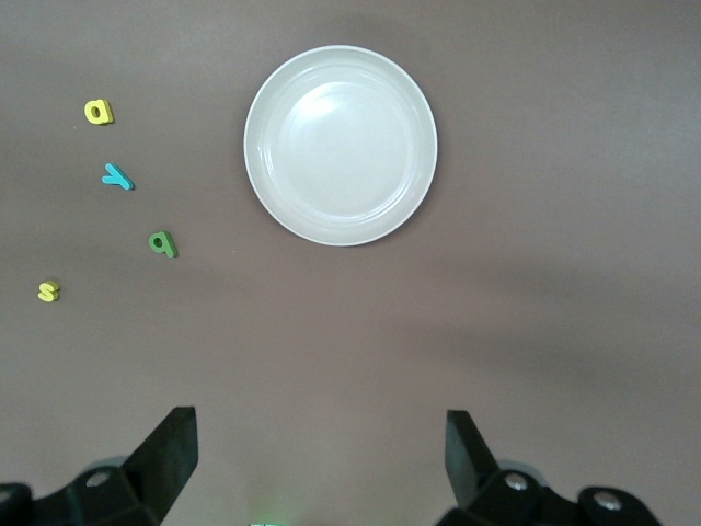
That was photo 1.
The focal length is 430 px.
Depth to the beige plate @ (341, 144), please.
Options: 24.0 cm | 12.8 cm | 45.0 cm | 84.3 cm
45.0 cm
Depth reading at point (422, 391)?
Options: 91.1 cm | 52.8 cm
52.8 cm
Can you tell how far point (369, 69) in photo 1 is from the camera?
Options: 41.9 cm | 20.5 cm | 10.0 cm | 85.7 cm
41.9 cm
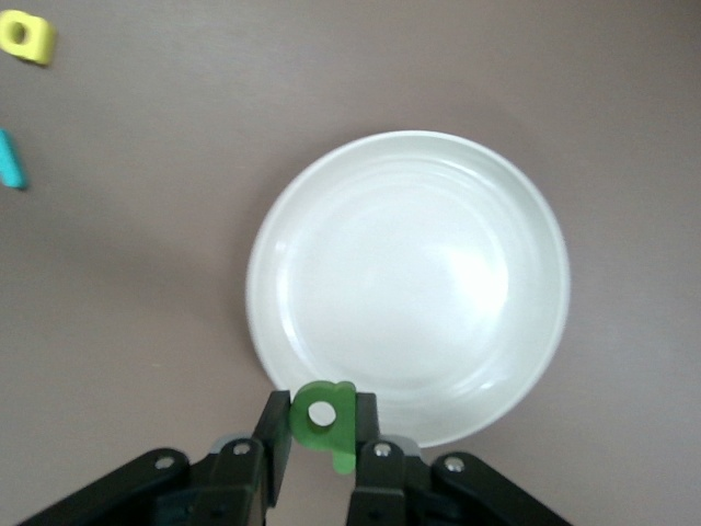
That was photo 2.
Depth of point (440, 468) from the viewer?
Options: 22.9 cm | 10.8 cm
10.8 cm
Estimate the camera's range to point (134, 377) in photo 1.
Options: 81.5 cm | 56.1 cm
56.1 cm
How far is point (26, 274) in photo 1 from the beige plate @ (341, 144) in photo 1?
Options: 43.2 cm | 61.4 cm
43.2 cm
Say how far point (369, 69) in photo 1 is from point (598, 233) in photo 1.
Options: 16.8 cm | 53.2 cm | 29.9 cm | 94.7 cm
29.9 cm
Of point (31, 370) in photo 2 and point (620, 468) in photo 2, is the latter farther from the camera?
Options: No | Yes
Yes
